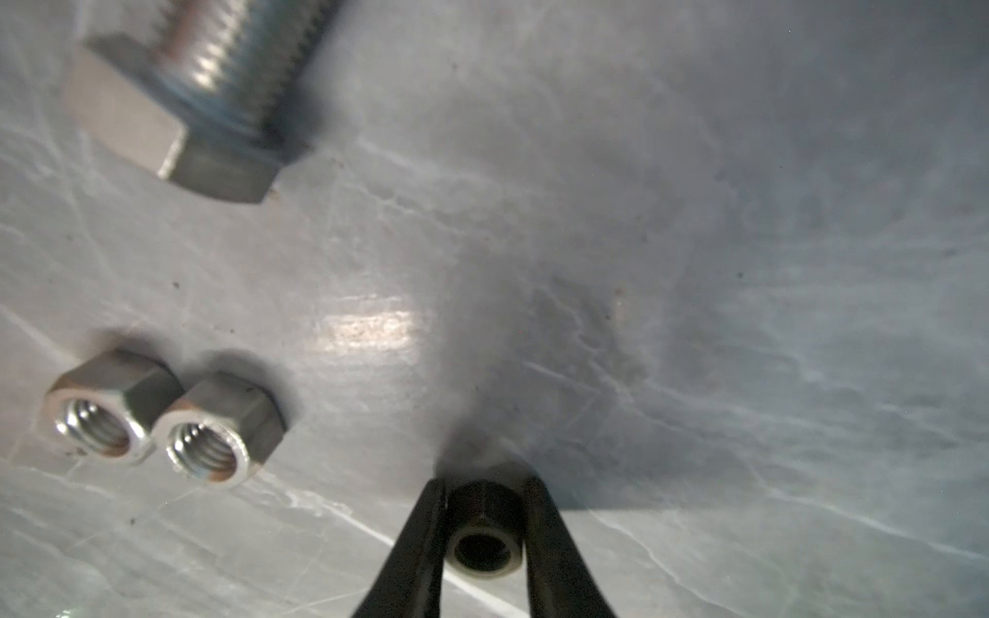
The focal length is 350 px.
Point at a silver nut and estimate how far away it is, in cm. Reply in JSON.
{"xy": [104, 404], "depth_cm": 8.0}
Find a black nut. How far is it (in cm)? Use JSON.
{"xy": [486, 518], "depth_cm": 8.6}
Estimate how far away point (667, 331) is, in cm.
7.5
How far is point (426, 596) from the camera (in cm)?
6.9
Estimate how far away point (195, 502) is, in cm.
10.9
